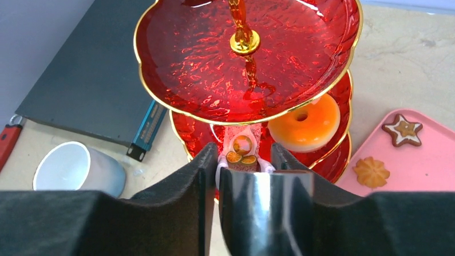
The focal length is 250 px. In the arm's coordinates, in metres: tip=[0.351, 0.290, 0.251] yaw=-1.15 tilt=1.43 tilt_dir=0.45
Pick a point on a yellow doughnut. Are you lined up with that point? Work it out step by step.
Yellow doughnut: pixel (304, 129)
Spot straight below the gripper: (244, 147)
Error right in the image ≈ 0.039 m
Error up in the image ≈ 0.052 m
Image right, in the arm's axes = (cos(yaw), sin(yaw)) = (cos(-1.15), sin(-1.15)) = (0.408, -0.913)
Image up, in the arm's axes = (-sin(yaw), cos(yaw)) = (0.913, 0.408)
Move = error right * image right + error up * image up = 0.039 * (0.408, -0.913) + 0.052 * (0.913, 0.408) = (0.063, -0.014) m
Target = tip + move = (0.351, 0.290) + (0.063, -0.014) = (0.414, 0.276) m
Distance to move = sqrt(0.063^2 + (-0.014)^2) = 0.065 m
Lined up (within 0.02 m)? 0.065 >= 0.02, so no
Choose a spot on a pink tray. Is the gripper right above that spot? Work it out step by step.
Pink tray: pixel (442, 165)
Spot straight below the gripper: (244, 147)
Error right in the image ≈ 0.218 m
Error up in the image ≈ 0.054 m (measured parallel to the ground, though from here the point appears below the landing spot)
Image right, in the arm's axes = (cos(yaw), sin(yaw)) = (cos(-1.15), sin(-1.15)) = (0.408, -0.913)
Image up, in the arm's axes = (-sin(yaw), cos(yaw)) = (0.913, 0.408)
Move = error right * image right + error up * image up = 0.218 * (0.408, -0.913) + 0.054 * (0.913, 0.408) = (0.138, -0.177) m
Target = tip + move = (0.351, 0.290) + (0.138, -0.177) = (0.489, 0.113) m
Distance to move = sqrt(0.138^2 + (-0.177)^2) = 0.224 m
Lined up (within 0.02 m)? 0.224 >= 0.02, so no
